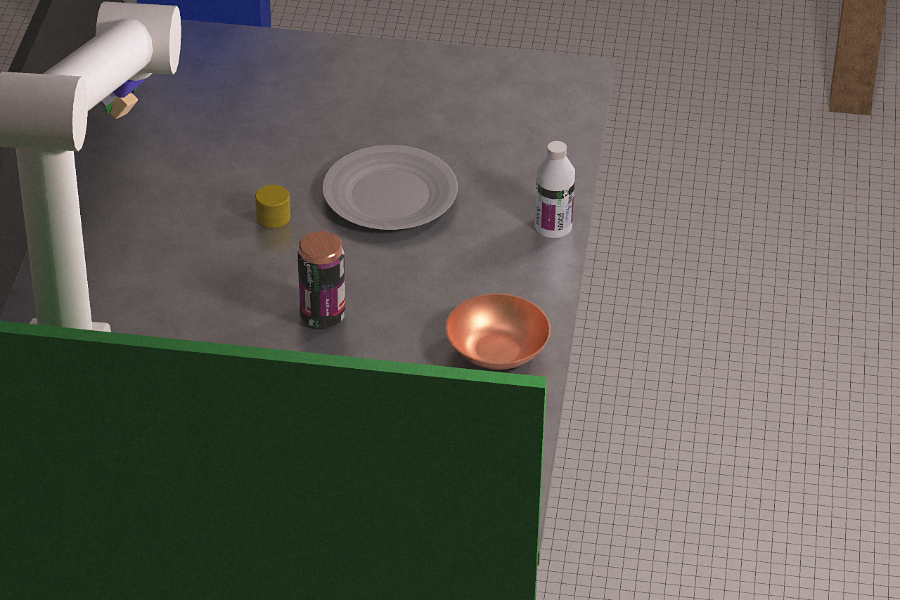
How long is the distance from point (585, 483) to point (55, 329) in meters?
1.803

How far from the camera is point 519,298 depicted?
3.920m

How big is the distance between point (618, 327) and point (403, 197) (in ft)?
3.562

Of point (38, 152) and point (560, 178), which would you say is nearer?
point (38, 152)

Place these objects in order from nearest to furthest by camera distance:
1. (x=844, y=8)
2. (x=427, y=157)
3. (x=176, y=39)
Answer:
(x=176, y=39), (x=427, y=157), (x=844, y=8)

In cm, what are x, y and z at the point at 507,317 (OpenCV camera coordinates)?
(8.7, 2.7, 392.9)

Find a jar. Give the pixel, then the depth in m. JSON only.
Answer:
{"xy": [321, 279], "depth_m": 3.859}

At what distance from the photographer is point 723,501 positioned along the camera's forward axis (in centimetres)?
478.5

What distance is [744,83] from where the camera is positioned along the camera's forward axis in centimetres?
576.3

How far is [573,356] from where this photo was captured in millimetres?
5078

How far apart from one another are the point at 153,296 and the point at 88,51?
2.085 feet

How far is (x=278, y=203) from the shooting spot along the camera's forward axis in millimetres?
4082

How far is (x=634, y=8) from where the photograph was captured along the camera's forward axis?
19.610 feet

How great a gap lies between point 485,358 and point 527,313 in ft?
0.332

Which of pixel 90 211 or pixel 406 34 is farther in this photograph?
pixel 406 34

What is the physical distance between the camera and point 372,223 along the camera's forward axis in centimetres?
409.9

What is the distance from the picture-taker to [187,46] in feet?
14.682

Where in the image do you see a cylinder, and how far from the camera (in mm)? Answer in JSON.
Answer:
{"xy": [273, 206], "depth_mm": 4078}

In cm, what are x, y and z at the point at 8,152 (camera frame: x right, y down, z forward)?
(-66.8, -22.4, 389.6)
